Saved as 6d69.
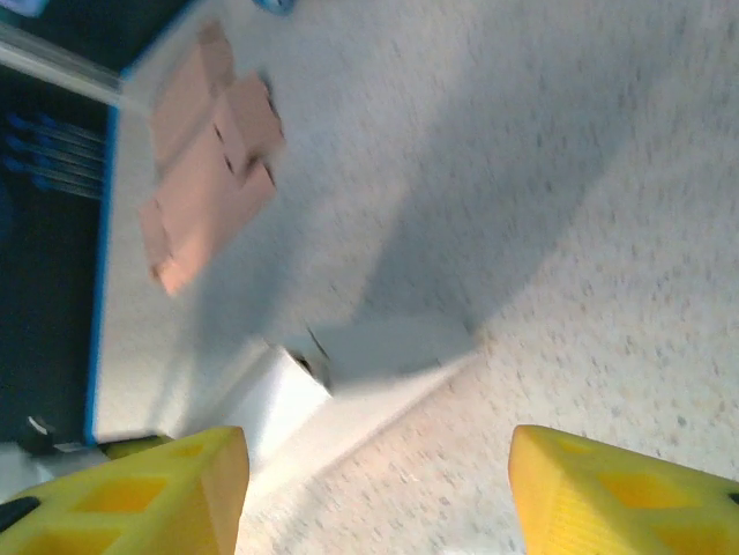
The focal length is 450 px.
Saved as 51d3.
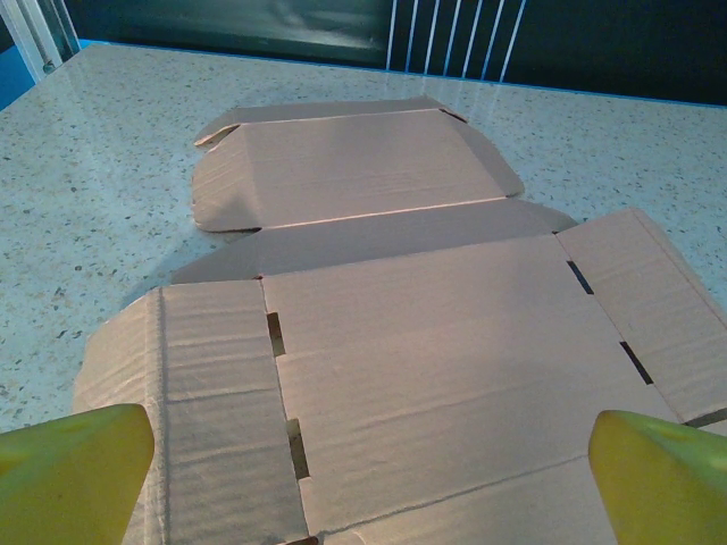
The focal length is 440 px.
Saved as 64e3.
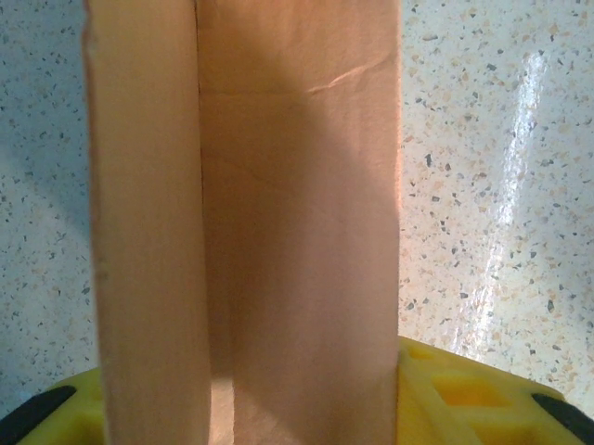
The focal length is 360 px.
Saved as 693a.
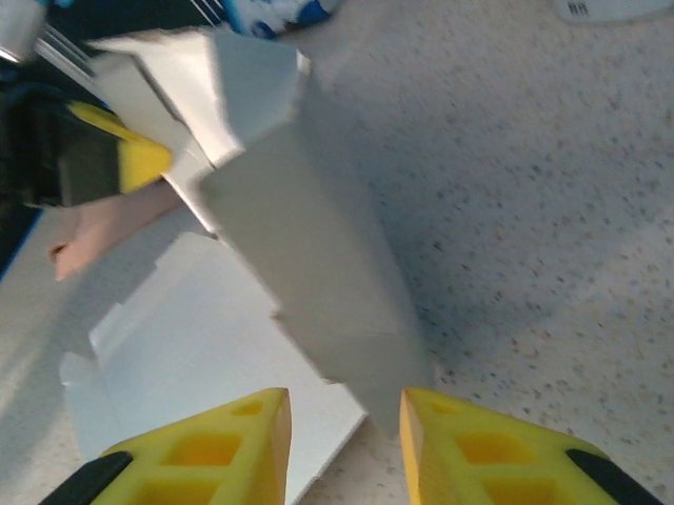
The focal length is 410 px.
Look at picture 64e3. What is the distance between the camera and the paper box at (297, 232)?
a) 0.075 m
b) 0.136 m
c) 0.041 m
a) 0.075 m
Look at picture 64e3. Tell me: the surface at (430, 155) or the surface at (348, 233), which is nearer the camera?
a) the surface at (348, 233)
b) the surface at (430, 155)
a) the surface at (348, 233)
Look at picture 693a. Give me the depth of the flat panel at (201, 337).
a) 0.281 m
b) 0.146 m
a) 0.281 m
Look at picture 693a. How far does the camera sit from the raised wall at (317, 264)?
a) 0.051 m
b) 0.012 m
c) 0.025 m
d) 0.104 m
d) 0.104 m
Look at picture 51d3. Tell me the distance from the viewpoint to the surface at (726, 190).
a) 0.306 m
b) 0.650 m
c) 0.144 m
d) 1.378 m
a) 0.306 m
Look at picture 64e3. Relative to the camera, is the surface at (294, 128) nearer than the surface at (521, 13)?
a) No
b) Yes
b) Yes
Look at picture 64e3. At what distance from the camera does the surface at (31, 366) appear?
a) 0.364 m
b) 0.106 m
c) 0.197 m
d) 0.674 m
c) 0.197 m
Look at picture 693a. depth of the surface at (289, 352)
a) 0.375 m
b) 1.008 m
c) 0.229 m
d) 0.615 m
c) 0.229 m
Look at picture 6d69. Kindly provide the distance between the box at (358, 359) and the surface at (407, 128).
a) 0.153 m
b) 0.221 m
b) 0.221 m
